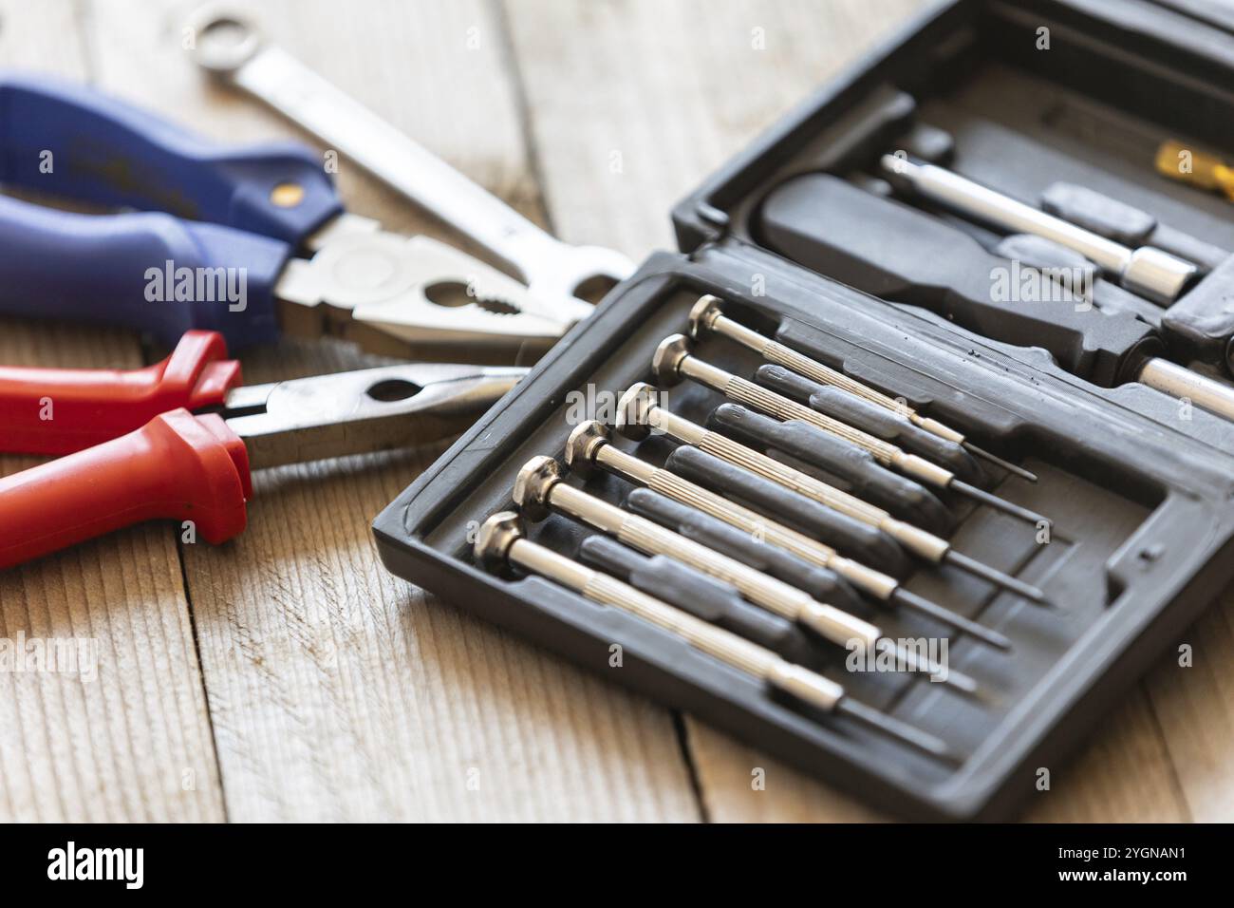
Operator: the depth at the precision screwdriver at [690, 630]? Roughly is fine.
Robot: Close to 450 millimeters.
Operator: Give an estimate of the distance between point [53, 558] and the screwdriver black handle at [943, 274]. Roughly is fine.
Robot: That's roughly 175 millimeters.
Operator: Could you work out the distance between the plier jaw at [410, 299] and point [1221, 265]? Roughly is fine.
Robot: Roughly 155 millimeters.
